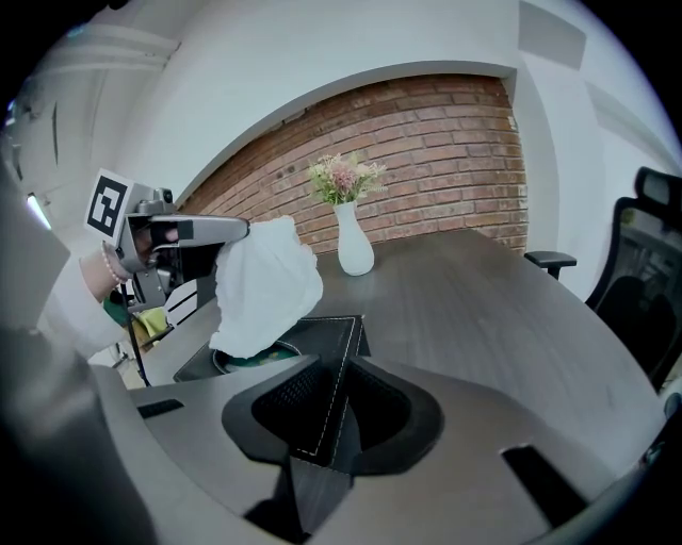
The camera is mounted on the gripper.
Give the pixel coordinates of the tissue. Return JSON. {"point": [264, 282]}
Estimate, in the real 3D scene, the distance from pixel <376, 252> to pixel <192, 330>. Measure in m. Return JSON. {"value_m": 0.75}
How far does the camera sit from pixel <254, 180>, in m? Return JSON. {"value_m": 0.72}
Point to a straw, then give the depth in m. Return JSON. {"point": null, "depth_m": null}
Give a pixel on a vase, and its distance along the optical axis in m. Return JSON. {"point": [353, 246], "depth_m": 0.44}
